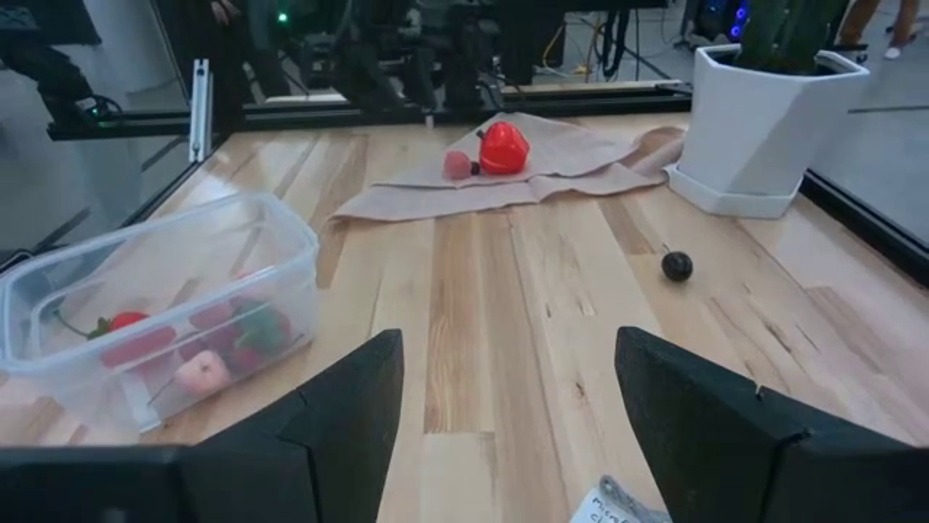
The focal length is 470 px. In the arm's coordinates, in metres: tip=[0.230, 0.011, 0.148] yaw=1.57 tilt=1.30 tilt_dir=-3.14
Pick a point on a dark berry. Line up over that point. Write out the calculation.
Dark berry: pixel (675, 262)
Going straight down, the gripper lands: below the picture
Error right in the picture ≈ 0.166 m
Error up in the picture ≈ 0.244 m
Picture right, in the arm's axes = (cos(yaw), sin(yaw)) = (cos(1.57), sin(1.57)) = (0.001, 1.000)
Picture up, in the arm's axes = (-sin(yaw), cos(yaw)) = (-1.000, 0.001)
Move = error right · picture right + error up · picture up = 0.166 · (0.001, 1.000) + 0.244 · (-1.000, 0.001) = (-0.244, 0.166) m
Target = tip + move = (0.230, 0.011) + (-0.244, 0.166) = (-0.014, 0.177) m
Distance to move = √((-0.244)² + 0.166²) = 0.295 m
Lined up before the move (within 0.02 m)? 0.295 ≥ 0.02, so no
